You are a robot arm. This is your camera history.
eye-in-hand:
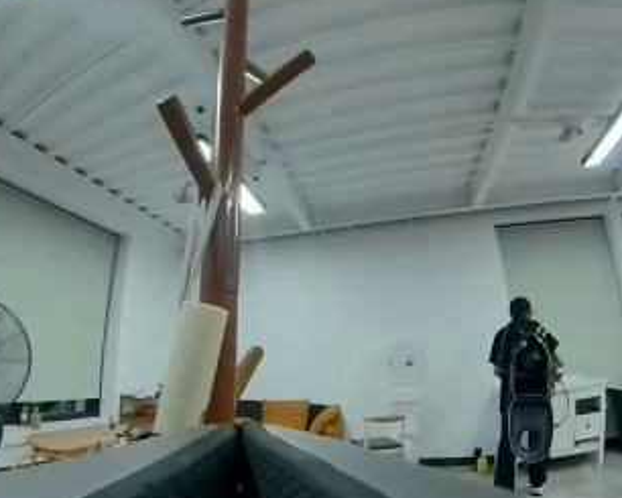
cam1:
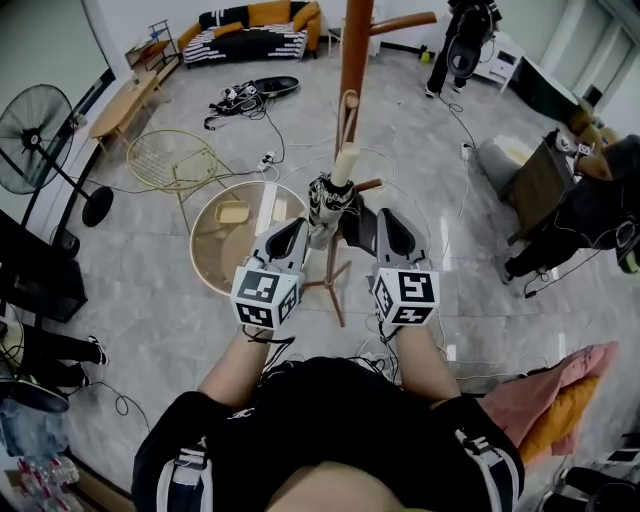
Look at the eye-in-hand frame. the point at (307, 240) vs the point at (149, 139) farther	point at (307, 240)
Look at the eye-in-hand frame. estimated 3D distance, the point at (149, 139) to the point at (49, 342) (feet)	10.1
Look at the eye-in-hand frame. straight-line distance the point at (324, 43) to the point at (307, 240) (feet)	11.4
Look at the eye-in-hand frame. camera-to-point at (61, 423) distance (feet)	9.6
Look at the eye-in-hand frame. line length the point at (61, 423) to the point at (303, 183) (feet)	16.3
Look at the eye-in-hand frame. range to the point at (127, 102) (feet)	8.5
